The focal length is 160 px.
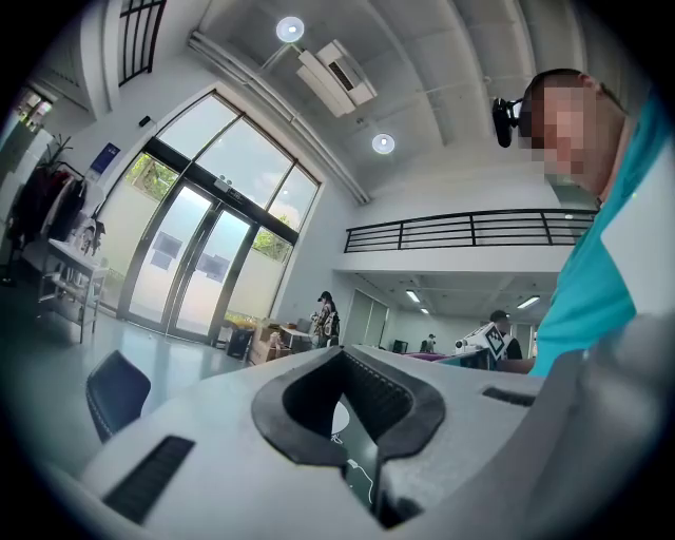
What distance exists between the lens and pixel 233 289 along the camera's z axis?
8.712 ft

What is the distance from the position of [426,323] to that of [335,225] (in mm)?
5703

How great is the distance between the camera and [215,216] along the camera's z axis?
7.856 ft

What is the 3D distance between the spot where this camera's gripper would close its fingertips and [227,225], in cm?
334.2

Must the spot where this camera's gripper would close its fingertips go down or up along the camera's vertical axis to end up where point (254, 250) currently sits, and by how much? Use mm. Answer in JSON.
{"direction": "up", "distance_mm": 392}

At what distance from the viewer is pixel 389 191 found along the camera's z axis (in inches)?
171.75

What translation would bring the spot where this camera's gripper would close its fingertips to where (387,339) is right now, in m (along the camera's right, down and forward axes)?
(2.225, 3.285, 6.755)

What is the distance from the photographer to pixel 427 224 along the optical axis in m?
3.30

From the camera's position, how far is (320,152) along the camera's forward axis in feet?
11.62

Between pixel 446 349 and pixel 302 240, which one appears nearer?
pixel 302 240

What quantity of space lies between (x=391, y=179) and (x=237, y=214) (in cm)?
429.7

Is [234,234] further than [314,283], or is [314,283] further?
[314,283]

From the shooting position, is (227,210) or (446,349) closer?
(227,210)

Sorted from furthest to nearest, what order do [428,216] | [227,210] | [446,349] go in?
[446,349] > [428,216] > [227,210]

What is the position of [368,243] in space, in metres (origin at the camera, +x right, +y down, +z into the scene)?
(0.771, -0.633, 4.134)

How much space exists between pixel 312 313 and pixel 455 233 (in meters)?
3.64

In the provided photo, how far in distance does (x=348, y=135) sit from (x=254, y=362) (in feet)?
19.59

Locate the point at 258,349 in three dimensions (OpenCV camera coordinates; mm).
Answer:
(-1305, 1345, 2271)

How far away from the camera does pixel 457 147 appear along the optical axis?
3306 millimetres

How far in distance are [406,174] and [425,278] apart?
3.07m

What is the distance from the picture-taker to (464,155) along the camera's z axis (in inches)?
123.09

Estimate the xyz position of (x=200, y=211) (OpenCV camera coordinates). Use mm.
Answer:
(-2413, -973, 2193)

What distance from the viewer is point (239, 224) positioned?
2767 millimetres

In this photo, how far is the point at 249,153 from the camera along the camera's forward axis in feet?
9.15

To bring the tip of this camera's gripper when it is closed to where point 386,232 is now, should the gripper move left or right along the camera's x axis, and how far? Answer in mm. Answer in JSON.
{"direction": "right", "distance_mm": 1188}

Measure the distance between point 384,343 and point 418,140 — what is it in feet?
25.37

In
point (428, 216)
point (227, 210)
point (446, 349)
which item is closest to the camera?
point (227, 210)
